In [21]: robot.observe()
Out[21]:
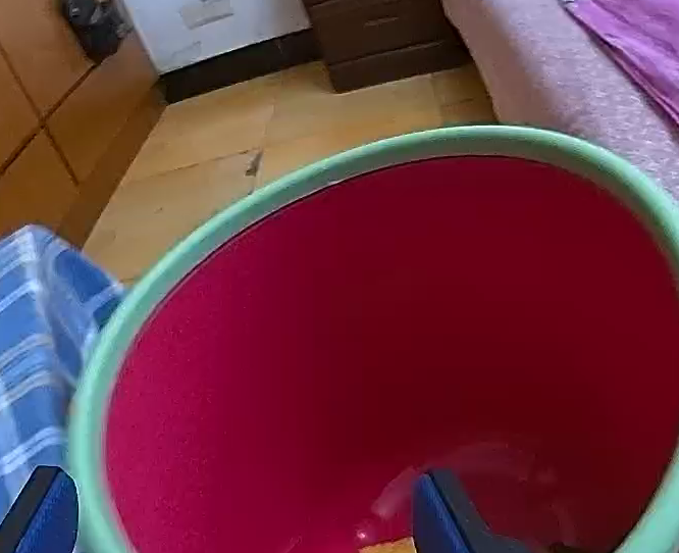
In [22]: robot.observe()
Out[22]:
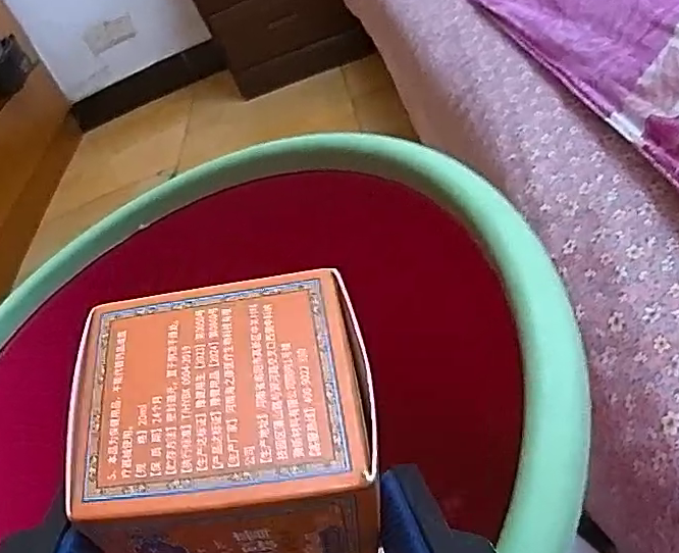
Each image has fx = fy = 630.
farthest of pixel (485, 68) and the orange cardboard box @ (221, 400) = Pixel (485, 68).
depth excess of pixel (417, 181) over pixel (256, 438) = 106 millimetres.
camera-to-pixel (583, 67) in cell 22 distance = 428 millimetres.
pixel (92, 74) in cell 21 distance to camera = 1708 millimetres.
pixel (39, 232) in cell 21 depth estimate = 463 millimetres.
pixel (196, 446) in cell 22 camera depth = 92 millimetres.
